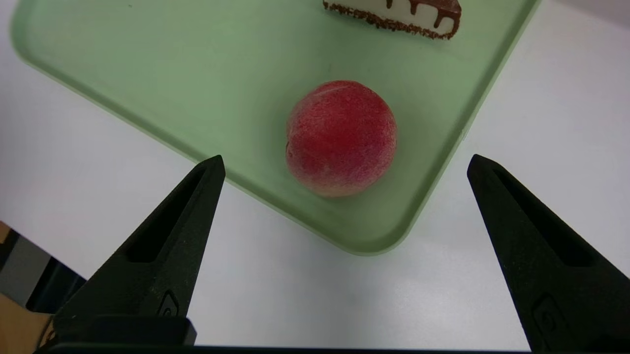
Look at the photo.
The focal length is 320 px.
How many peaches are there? One peach
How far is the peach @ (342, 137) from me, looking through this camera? About 170 mm
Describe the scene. A green tray sits on a white surface, holding a red and pink peach and what looks like a slice of cake with chocolate drips. Two dark gripper fingers reach in from the lower left and lower right. A dark object and a brown area show at the lower left edge.
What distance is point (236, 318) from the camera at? About 255 mm
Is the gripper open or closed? The gripper is open, with its fingers spread wide apart.
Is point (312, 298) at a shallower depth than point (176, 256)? No
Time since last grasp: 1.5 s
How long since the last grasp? It has been 1.5 s since the last grasp.
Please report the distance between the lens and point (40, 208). About 286 mm
